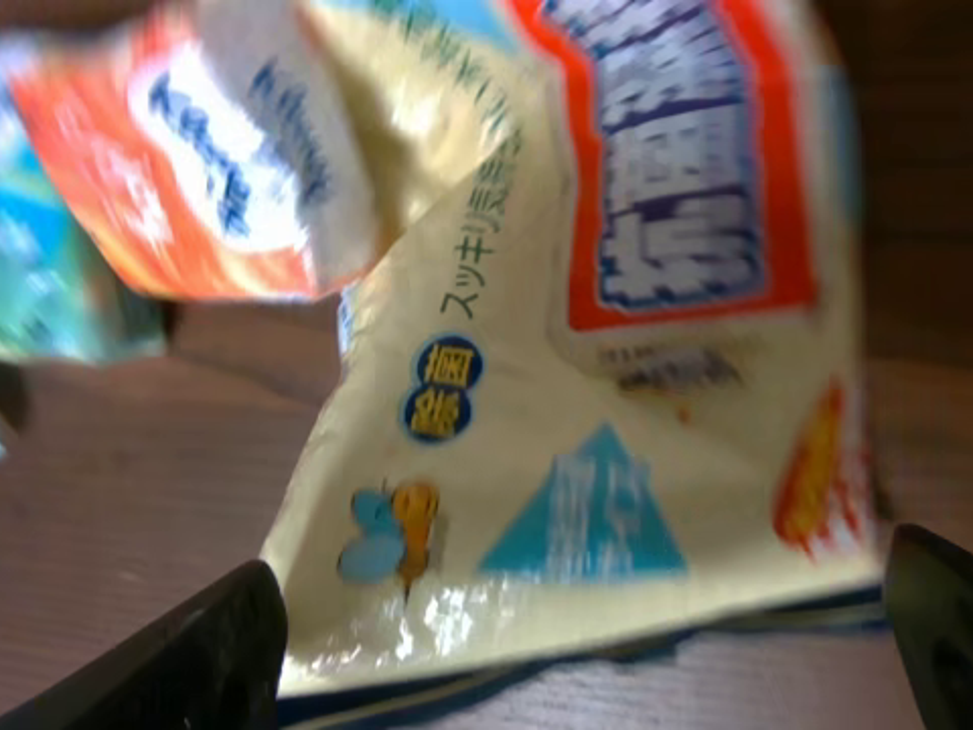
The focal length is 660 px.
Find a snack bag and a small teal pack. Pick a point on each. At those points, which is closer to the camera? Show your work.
Snack bag: at (580, 479), depth ≈ 10.1 cm
Small teal pack: at (27, 301), depth ≈ 15.4 cm
Comparison: 10.1 < 15.4
Closer: snack bag
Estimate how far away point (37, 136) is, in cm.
13.6
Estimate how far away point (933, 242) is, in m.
0.15
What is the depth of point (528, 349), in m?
0.11
